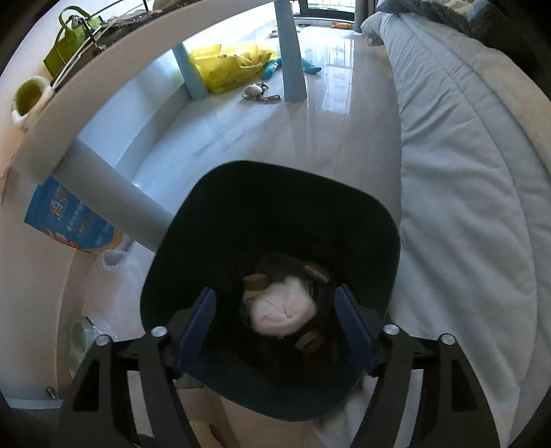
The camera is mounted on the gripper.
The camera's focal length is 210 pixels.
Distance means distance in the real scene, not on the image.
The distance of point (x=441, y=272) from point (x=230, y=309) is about 361 mm.
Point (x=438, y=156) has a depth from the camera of 171 mm.
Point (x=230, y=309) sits 390 mm from the camera.
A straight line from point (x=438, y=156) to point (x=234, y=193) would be 250 mm long.
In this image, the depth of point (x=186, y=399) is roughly 326 mm.
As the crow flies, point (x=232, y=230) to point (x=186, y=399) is 392 mm.
